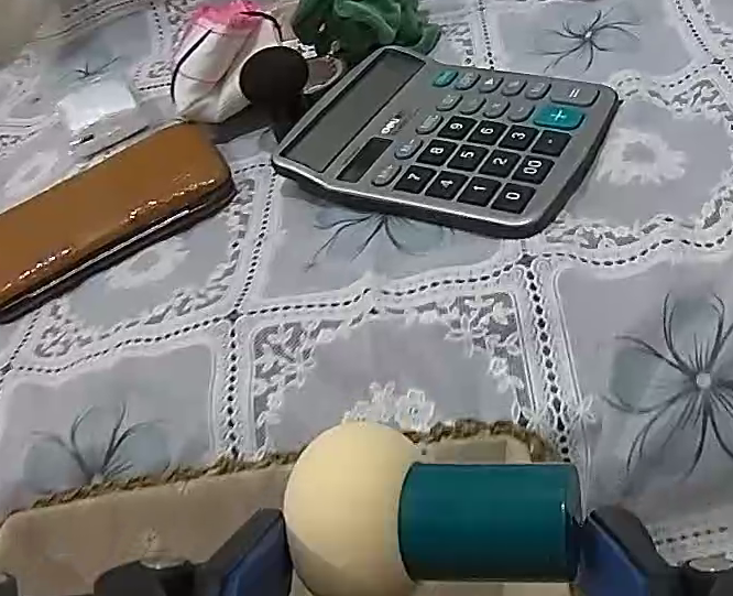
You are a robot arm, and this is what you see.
The distance from the camera to the spot at pixel (245, 223) comes out to 412 millimeters.
The spot at pixel (691, 12) and the spot at pixel (270, 574) differ in depth, and the closer of them is the spot at pixel (270, 574).
The depth of the spot at pixel (379, 271) is 344 millimeters.
The image puts the spot at pixel (617, 19) at a depth of 453 millimeters.
Of the spot at pixel (558, 418) and the spot at pixel (378, 432), the more distant from the viewpoint is the spot at pixel (558, 418).
The spot at pixel (270, 574) and the spot at pixel (379, 271) are 230 millimeters apart.
Taking depth into account, the spot at pixel (558, 418) and the spot at pixel (378, 432) are 154 millimeters apart.
